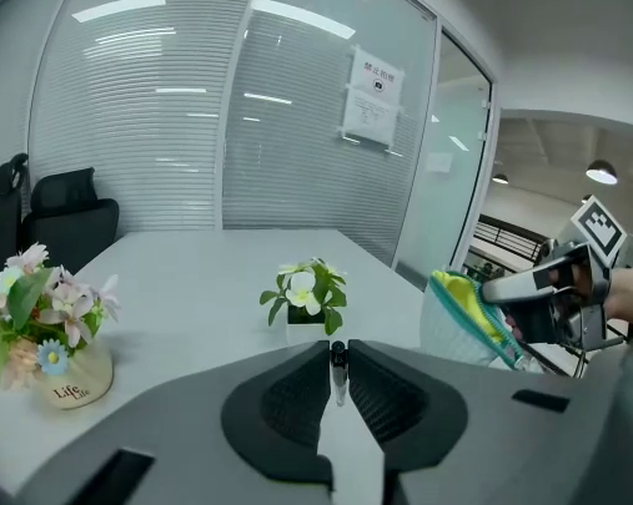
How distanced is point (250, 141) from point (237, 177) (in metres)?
0.164

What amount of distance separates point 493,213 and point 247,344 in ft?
17.333

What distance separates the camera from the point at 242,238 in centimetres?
73.2

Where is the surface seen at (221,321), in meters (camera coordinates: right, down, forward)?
(-0.183, 0.131, 0.335)

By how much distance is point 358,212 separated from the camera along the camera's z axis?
1049mm

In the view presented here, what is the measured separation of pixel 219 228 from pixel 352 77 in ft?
3.174

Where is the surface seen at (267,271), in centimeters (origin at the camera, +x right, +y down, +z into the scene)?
(-13.8, 5.3, 52.9)

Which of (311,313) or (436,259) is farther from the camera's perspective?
(436,259)

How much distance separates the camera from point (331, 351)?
109 millimetres

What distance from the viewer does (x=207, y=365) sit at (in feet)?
0.802

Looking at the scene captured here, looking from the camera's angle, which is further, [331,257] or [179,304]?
[331,257]

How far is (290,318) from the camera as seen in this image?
0.275 metres

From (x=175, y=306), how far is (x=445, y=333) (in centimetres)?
47.4

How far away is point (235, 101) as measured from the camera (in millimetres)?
631

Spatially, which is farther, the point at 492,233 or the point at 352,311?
the point at 492,233

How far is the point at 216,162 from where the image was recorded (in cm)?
69.3

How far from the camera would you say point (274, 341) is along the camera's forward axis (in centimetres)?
31.1

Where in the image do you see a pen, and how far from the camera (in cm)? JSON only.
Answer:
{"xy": [336, 369], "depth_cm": 10.8}
